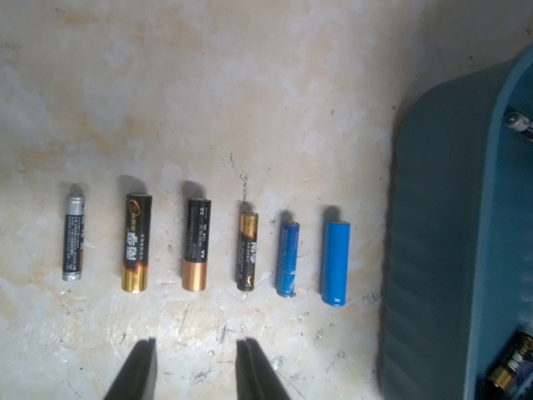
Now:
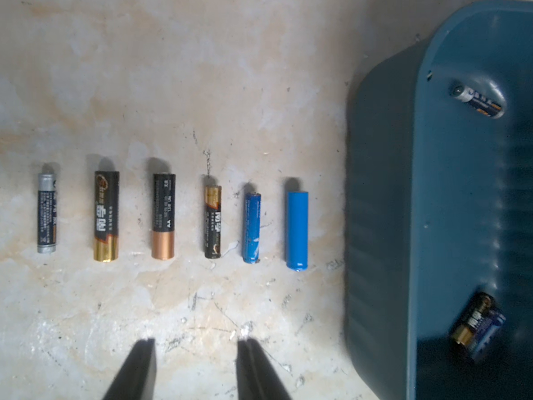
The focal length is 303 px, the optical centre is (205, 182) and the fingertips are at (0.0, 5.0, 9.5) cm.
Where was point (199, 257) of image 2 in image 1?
[230, 288]
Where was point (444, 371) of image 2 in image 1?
out of view
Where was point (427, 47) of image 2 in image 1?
[507, 76]
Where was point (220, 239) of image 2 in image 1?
[254, 270]
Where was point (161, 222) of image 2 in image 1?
[195, 252]
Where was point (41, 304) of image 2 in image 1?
[63, 333]
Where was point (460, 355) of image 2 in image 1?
[497, 399]
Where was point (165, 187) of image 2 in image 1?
[201, 215]
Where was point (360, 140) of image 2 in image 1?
[406, 168]
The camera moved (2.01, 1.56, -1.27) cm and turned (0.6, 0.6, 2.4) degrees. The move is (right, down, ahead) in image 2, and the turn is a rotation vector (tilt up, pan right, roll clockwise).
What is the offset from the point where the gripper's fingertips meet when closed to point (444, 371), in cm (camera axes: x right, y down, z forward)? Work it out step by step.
In image 1: out of view, so can't triangulate
Depth ≈ 23.0 cm
Right of the camera ≈ 18.3 cm
Down from the camera ≈ 13.5 cm
From the fingertips = (right, down, depth) − fingertips = (18.3, 13.5, 23.0) − (0.0, 5.0, 9.5) = (18.3, 8.5, 13.5) cm
Between the fingers? no
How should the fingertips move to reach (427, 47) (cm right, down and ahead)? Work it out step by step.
In image 1: (507, 76)
Lens distortion: small
Corrected for the turn = (507, 76) rotated by (-0.6, -0.6, -2.4) degrees = (495, 68)
Shift in x = 495 − 427 = 68 px
Pixels from centre = 495 − 205 = 290 px
Depth = (focal length × move right − pixels from centre × move ahead) ÷ shift = (303 × 2.01 − 290 × (-1.27)) ÷ 68 = (609.03 − (-368.3)) ÷ 68 = 977.33 ÷ 68 = 14.4 cm
Right of the camera ≈ 10.6 cm
Down from the camera ≈ -6.0 cm
From the fingertips = (right, down, depth) − fingertips = (10.6, -6.0, 14.4) − (0.0, 5.0, 9.5) = (10.6, -11.0, 4.9) cm
Between the fingers? no
